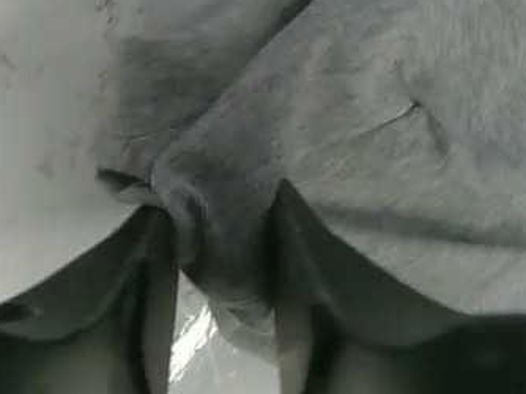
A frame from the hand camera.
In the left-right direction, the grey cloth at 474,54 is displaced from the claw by 6.9cm right.
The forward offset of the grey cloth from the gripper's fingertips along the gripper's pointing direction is 4.1cm.
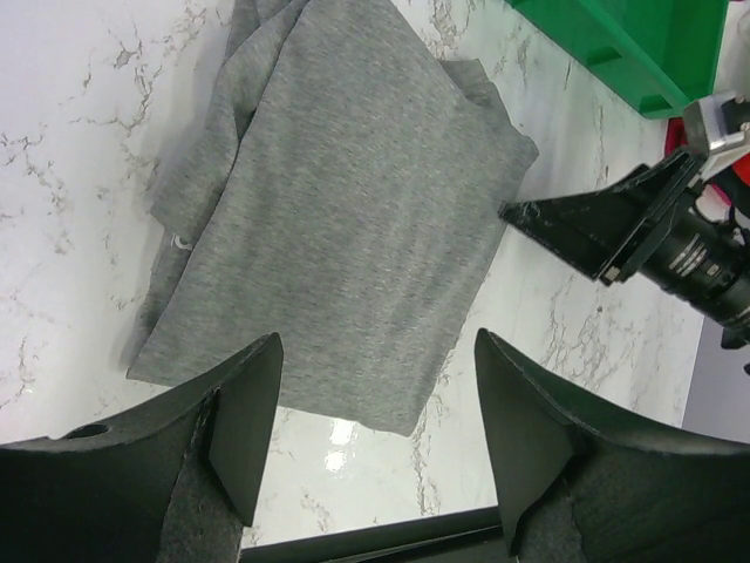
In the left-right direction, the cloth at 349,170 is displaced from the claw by 1.8cm left.
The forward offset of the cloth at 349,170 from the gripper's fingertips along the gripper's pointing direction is 16.1cm.
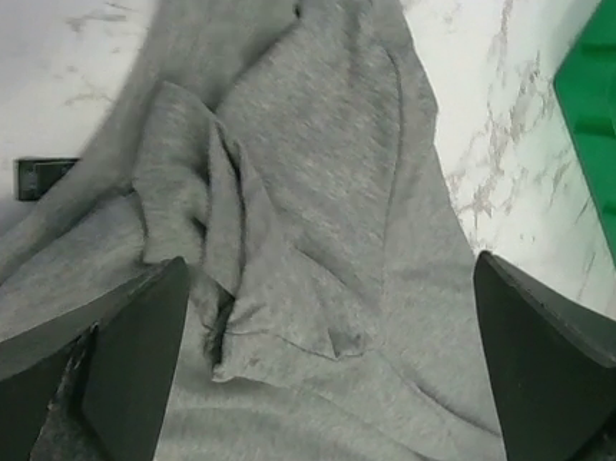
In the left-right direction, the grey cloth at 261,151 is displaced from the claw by 3.4cm left.
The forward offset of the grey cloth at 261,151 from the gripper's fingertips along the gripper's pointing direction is 11.2cm.
